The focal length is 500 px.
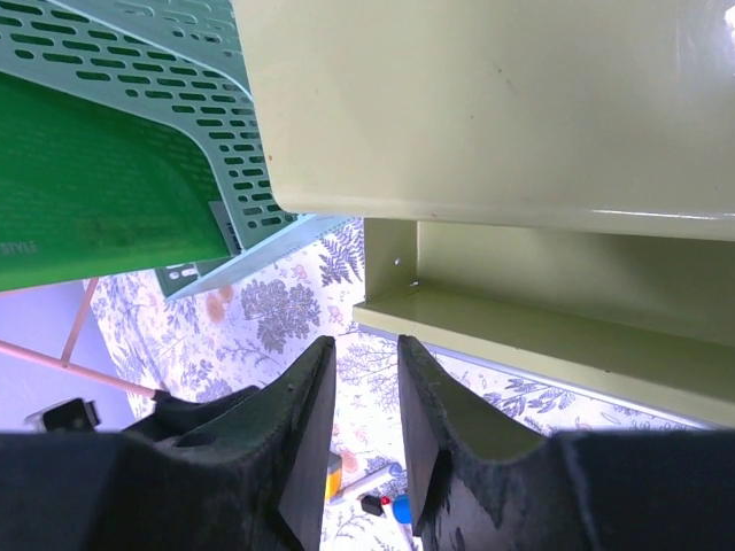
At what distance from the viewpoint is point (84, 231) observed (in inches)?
12.66

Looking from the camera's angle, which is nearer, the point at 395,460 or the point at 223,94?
the point at 223,94

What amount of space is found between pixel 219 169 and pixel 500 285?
261mm

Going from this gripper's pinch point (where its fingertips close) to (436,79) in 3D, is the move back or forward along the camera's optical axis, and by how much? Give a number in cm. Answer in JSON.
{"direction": "forward", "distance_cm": 2.0}

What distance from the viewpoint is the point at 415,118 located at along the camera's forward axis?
181 mm

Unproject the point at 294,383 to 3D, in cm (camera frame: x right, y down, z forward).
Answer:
(-1.5, 2.2, 10.0)

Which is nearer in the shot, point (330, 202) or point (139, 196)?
point (330, 202)

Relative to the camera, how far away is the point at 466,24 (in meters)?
0.156

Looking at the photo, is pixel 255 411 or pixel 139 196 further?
pixel 139 196

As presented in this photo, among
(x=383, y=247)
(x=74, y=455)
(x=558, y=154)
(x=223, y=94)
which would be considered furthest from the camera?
(x=223, y=94)

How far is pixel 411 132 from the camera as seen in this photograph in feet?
0.604

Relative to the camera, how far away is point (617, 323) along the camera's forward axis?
25.8 cm

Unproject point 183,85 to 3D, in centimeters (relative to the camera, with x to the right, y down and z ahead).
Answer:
(-15.7, -16.1, 42.2)

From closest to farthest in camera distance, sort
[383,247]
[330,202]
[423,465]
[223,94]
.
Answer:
[423,465], [330,202], [383,247], [223,94]

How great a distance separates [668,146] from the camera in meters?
0.137

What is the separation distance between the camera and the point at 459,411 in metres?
0.085

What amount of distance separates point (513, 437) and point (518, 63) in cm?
12.1

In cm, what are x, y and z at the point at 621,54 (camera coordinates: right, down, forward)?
(6.9, -6.0, 13.4)

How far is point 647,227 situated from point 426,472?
0.113 meters

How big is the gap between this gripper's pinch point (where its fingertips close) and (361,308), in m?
0.140

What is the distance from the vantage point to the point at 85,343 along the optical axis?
94.6cm

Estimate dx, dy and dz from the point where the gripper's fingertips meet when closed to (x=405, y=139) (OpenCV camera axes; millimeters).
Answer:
(15, -71, 38)

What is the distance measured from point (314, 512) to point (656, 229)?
12.6cm

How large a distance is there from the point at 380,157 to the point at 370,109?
19 mm

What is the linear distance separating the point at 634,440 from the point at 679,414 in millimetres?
201

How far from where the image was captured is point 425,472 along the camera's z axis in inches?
3.16

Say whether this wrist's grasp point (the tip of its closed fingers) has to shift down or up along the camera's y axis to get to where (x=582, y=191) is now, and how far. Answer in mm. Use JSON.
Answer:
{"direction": "up", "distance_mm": 47}
